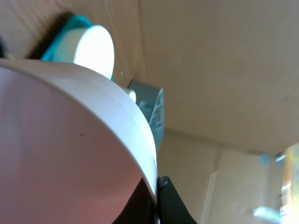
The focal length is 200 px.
Which object has the greater depth, the point at (91, 45) or the small white bowl at (37, 136)?
point at (91, 45)

Camera distance of the point at (200, 202)? [inches]
46.0

Tell me how far into the scene the point at (153, 62) sits, measured from the camera. [inches]
30.0

The point at (157, 27) and the point at (187, 200): which is further from the camera?
point at (187, 200)

